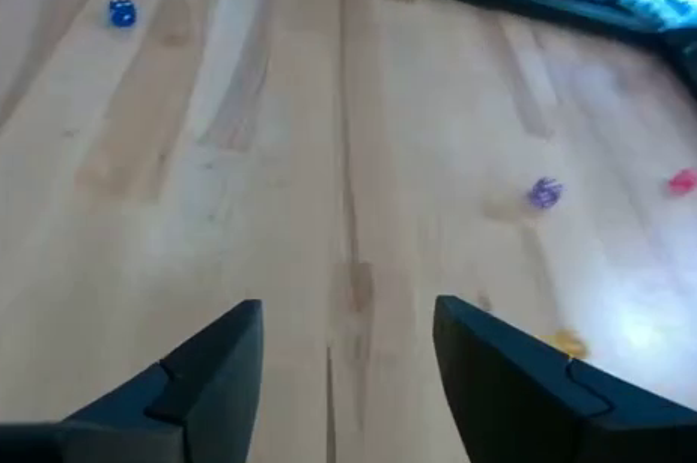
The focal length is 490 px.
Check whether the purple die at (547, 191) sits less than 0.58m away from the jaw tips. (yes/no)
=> Yes
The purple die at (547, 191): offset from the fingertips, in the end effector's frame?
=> 0.142m right, 0.025m down, 0.213m forward
